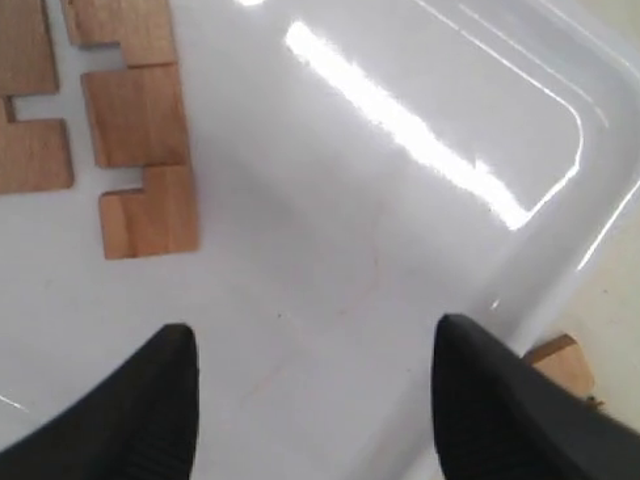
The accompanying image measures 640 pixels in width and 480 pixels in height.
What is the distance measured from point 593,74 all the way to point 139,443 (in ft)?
0.51

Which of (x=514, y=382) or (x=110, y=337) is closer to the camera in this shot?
(x=514, y=382)

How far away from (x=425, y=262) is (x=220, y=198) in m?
0.06

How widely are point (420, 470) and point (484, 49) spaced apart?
0.13 metres

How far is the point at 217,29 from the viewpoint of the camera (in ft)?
0.54

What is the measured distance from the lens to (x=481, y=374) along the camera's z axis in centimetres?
9.5

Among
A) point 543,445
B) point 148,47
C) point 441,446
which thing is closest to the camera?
point 543,445

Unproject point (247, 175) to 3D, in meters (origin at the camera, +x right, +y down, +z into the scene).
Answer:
(-0.020, -0.018, 0.178)

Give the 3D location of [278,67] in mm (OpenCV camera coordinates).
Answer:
(-11, -46, 170)

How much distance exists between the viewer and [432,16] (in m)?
0.17

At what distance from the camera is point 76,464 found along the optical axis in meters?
0.07

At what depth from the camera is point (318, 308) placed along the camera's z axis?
193mm

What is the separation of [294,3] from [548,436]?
5.00 inches

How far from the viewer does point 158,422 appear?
0.09 meters

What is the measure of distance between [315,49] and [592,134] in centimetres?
8.3

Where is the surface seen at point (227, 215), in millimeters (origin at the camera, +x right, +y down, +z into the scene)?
(-26, -7, 180)

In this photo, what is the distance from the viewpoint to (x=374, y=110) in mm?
178

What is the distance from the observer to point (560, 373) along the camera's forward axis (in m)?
0.21

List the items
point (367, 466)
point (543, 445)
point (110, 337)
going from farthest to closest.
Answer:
point (367, 466) > point (110, 337) > point (543, 445)

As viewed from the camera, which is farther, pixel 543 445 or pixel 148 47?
pixel 148 47

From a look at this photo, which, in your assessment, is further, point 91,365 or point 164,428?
point 91,365

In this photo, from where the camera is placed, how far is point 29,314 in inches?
7.13

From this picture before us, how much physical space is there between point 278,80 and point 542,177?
0.08 metres
